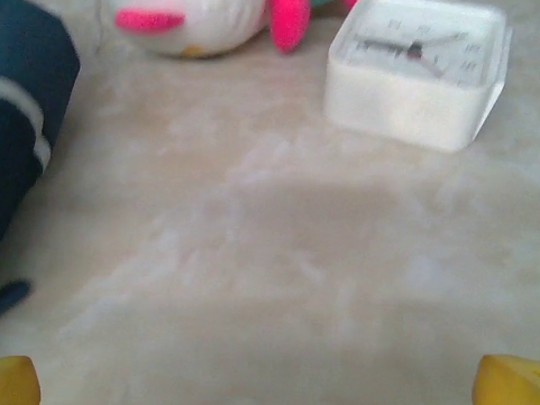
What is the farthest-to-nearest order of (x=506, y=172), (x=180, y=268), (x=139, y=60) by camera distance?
(x=139, y=60), (x=506, y=172), (x=180, y=268)

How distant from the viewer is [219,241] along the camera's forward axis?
0.200 m

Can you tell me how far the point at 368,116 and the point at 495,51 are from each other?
0.072m

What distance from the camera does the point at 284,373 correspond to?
15.9 cm

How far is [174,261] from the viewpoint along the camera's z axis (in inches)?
7.58

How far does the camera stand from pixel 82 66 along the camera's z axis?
0.301 meters

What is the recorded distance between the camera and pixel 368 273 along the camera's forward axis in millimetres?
188

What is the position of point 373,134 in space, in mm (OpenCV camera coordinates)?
(57, -38, 248)

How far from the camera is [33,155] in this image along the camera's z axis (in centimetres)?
19.2

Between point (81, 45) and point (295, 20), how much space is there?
16.0 cm

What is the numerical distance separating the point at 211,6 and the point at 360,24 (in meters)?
0.088

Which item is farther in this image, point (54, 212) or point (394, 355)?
point (54, 212)

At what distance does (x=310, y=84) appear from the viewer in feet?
0.928

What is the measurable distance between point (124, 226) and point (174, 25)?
0.124 meters

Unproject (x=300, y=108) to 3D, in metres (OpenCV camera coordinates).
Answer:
(0.018, -0.056, 0.267)

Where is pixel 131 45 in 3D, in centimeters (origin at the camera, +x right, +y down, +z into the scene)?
(-10.1, -11.4, 32.0)

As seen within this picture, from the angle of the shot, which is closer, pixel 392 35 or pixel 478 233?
pixel 478 233

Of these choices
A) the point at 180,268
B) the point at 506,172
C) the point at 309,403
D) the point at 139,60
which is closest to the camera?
the point at 309,403

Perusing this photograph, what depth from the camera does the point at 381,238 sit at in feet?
0.658

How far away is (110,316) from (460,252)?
0.496 ft

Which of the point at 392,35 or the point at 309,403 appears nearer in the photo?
the point at 309,403

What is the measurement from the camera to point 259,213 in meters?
0.211
